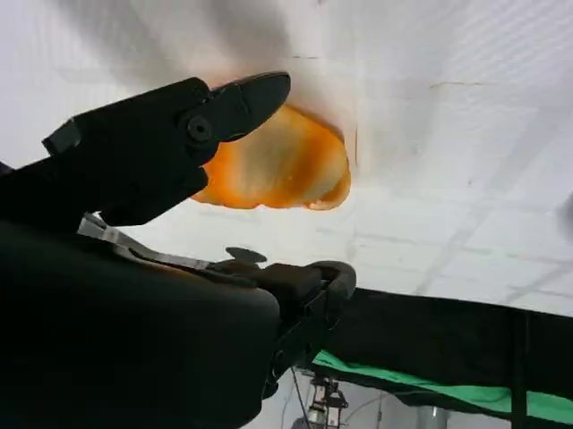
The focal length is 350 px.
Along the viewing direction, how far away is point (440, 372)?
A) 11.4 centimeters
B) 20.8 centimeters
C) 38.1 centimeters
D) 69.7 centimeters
D
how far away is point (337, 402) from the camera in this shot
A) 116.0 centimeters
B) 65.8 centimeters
A
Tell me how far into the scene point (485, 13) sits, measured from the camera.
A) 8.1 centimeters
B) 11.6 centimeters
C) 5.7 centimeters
B
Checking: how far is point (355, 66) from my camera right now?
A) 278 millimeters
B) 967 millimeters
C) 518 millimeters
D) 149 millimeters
D
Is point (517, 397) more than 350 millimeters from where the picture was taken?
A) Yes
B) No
A
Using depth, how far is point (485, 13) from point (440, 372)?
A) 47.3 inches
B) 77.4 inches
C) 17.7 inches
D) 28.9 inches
D
